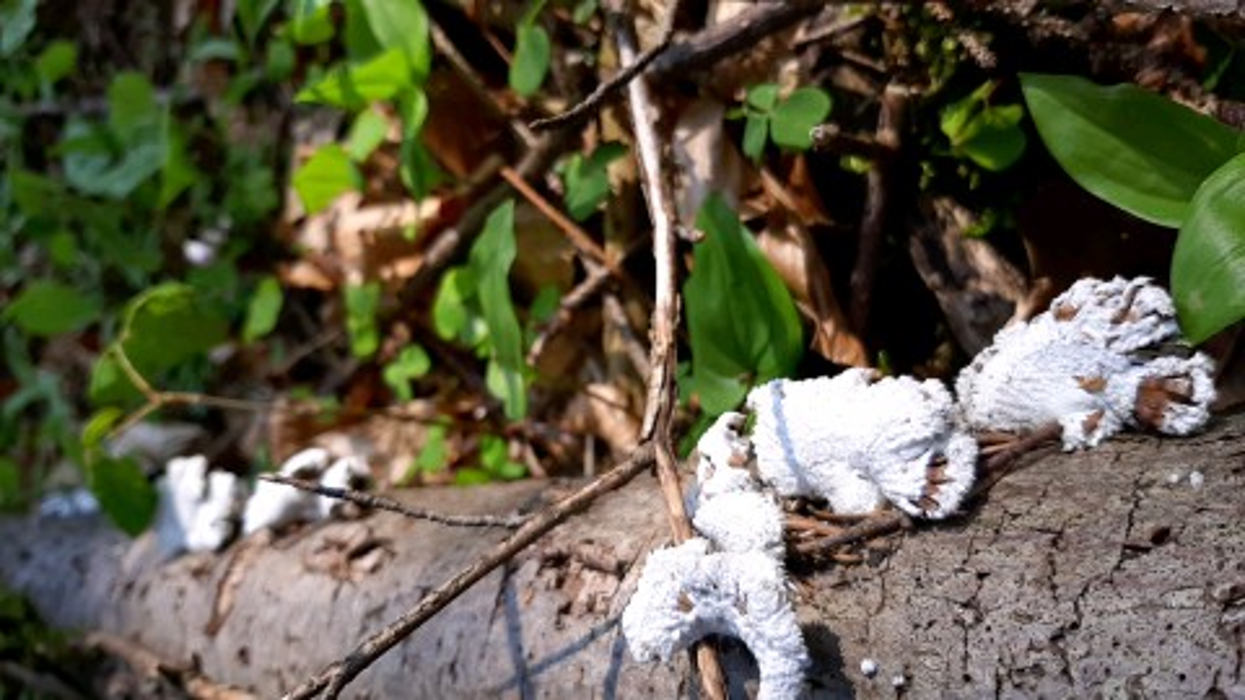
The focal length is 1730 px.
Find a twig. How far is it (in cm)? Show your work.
Location: (392, 504)
Endpoints: (260, 478), (525, 522)
Span in the image = √((525 − 260)² + (522 − 478)²) = 269 px
Real span ≈ 3.6 cm
Depth = focal length × real span ÷ span in the image = 1730 × 3.6 ÷ 269 = 23.2 cm
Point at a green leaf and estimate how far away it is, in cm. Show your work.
Location: (735, 312)
Endpoints: (717, 195), (735, 405)
Span in the image = √((735 − 717)² + (405 − 195)²) = 211 px
Real span ≈ 3.2 cm
Depth = focal length × real span ÷ span in the image = 1730 × 3.2 ÷ 211 = 26.2 cm
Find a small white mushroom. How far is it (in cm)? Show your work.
Location: (865, 442)
Endpoints: (758, 423), (973, 462)
Span in the image = √((973 − 758)² + (462 − 423)²) = 219 px
Real span ≈ 2.7 cm
Depth = focal length × real span ÷ span in the image = 1730 × 2.7 ÷ 219 = 21.3 cm
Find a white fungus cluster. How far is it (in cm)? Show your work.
Location: (1090, 369)
Endpoints: (955, 385), (1204, 356)
Span in the image = √((1204 − 955)² + (385 − 356)²) = 251 px
Real span ≈ 3.1 cm
Depth = focal length × real span ÷ span in the image = 1730 × 3.1 ÷ 251 = 21.4 cm
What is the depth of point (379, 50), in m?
0.311
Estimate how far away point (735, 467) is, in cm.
22.7
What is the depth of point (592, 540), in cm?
23.6
